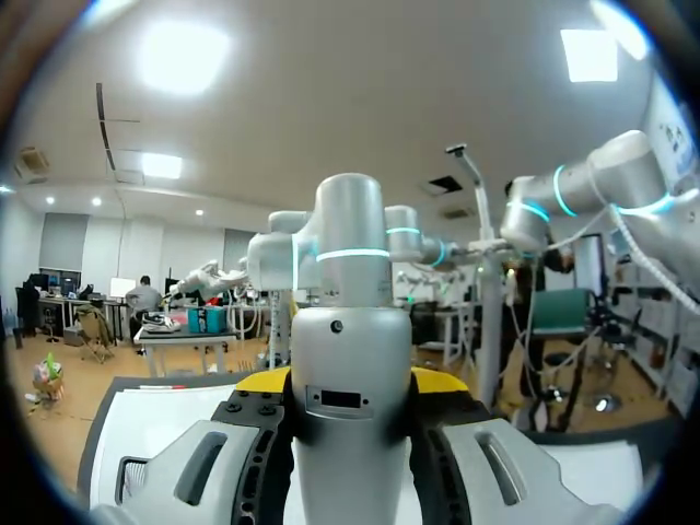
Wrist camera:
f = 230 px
What's the depth to the surface at x=400, y=155? 2.45m
Along the viewing direction, how far away is the surface at x=463, y=259? 0.96m
Using depth, how far is the surface at x=418, y=78 from the surface at x=463, y=259? 1.45m
From this vantage point, how far off is the surface at x=392, y=395? 0.08m
Is the surface at x=418, y=78 less than 0.5m from the camera? no
What's the distance between the surface at x=400, y=155 and the surface at x=392, y=395? 2.81m
